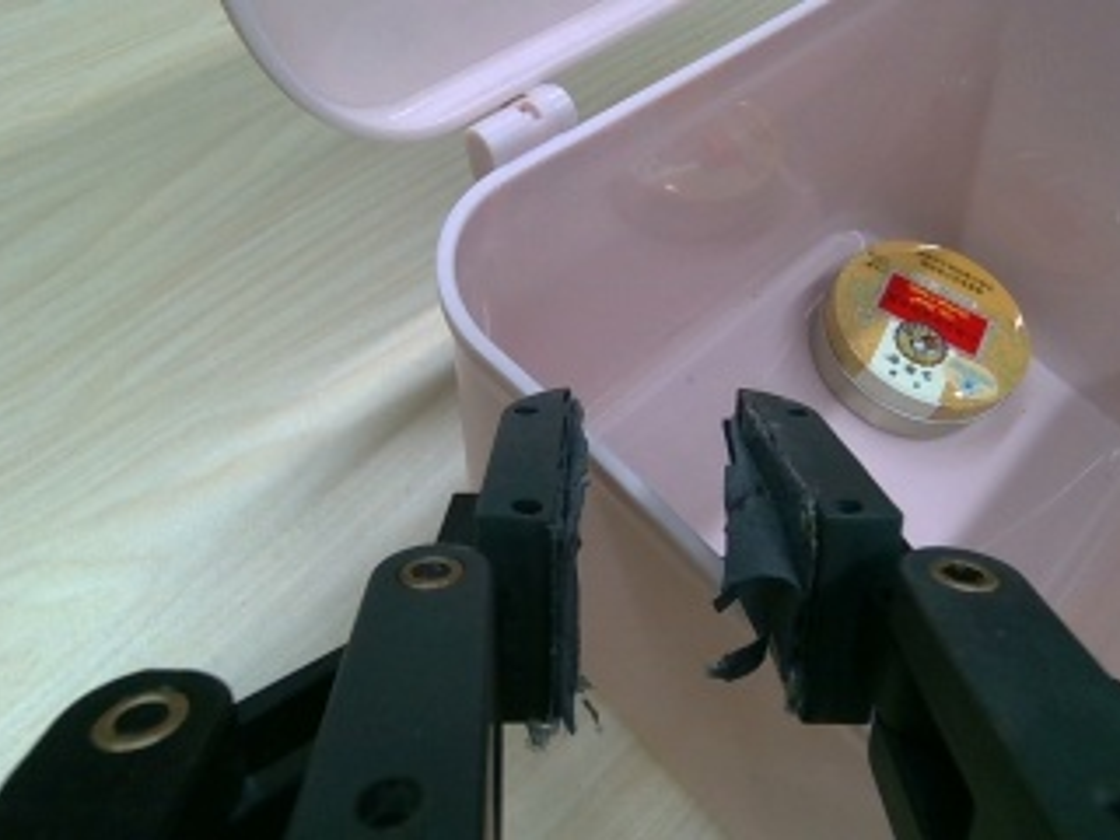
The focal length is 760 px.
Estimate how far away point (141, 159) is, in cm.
28.3
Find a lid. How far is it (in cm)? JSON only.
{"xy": [397, 64], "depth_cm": 18.4}
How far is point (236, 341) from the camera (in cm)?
25.2
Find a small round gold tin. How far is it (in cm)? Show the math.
Pixel: (918, 337)
Endpoints: (846, 266), (989, 410)
Size in pixels = sqrt((989 - 846)**2 + (410 - 266)**2) = 203 px
True size ~ 6.7 cm
Distance = focal length * true size / size in pixels = 760 * 6.7 / 203 = 25.1 cm
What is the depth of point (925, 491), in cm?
25.4
